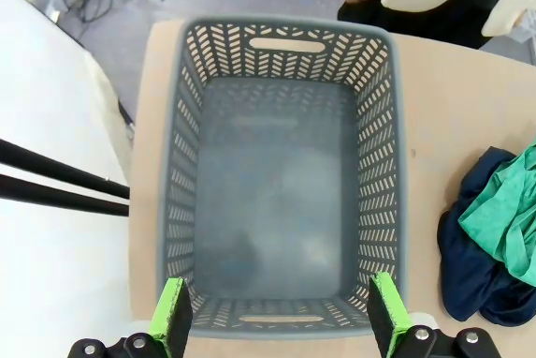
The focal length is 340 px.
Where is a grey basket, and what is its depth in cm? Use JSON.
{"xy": [283, 204], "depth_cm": 41.5}
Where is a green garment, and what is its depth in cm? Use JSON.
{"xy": [533, 216], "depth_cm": 37.2}
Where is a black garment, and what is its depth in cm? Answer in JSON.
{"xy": [456, 22], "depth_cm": 60.4}
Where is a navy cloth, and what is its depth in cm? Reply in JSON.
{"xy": [477, 282], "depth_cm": 39.4}
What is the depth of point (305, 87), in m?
0.436
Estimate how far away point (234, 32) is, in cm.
33.1
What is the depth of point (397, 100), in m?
0.321
